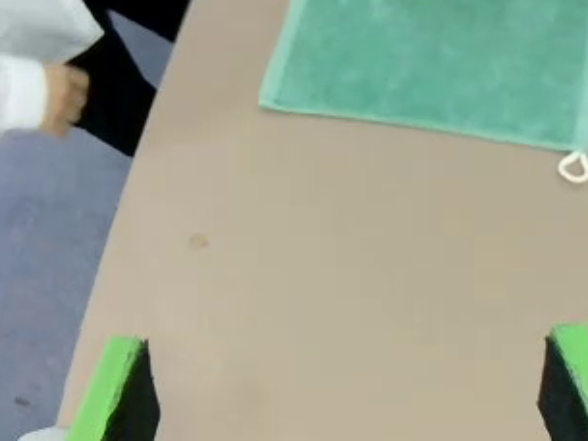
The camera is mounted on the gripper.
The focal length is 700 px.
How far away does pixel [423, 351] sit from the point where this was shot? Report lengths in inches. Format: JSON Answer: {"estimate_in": 23.9}
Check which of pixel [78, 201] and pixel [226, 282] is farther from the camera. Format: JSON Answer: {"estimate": "pixel [78, 201]"}
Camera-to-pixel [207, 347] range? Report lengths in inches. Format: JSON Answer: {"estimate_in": 26.0}
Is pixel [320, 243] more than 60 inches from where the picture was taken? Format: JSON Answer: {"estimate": false}
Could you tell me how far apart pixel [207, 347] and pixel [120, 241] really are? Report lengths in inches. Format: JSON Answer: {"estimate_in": 5.9}
